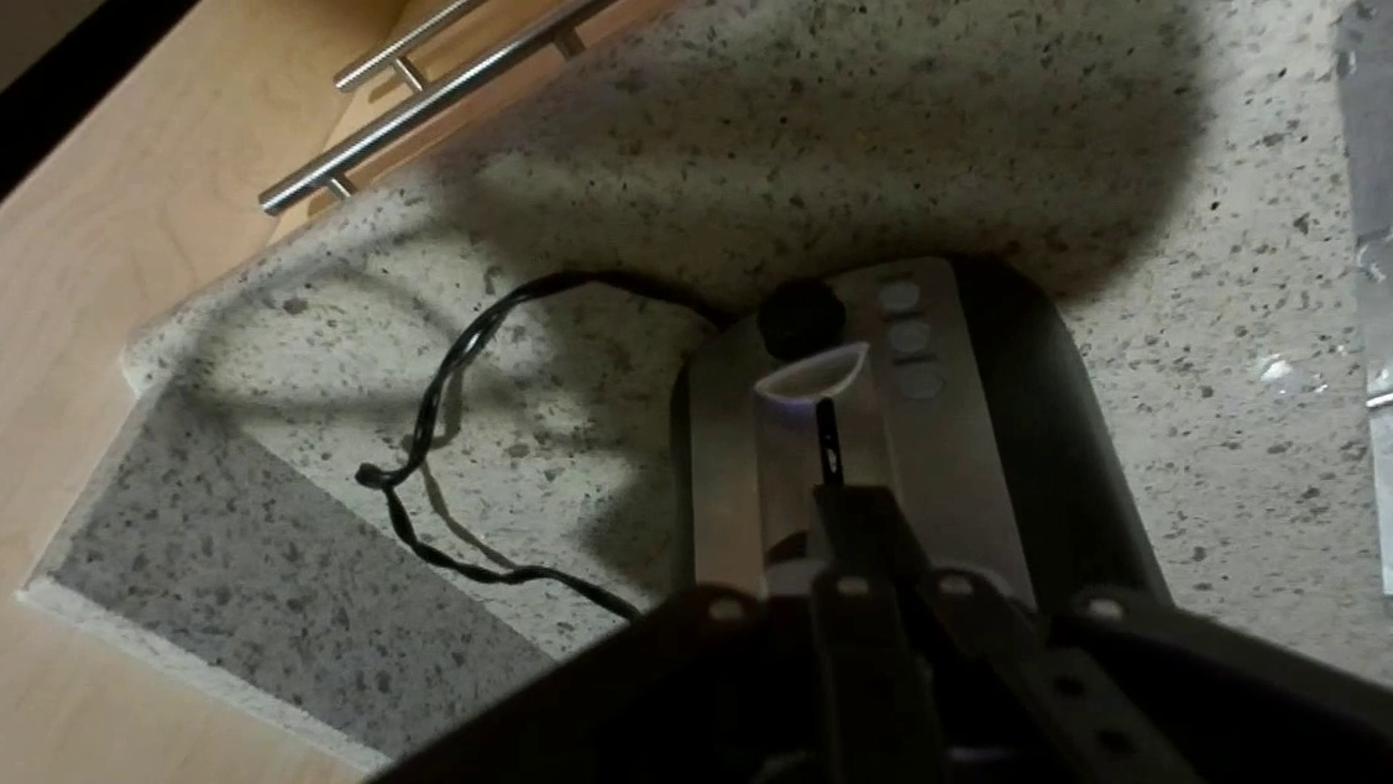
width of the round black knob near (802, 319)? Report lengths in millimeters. 29 mm.
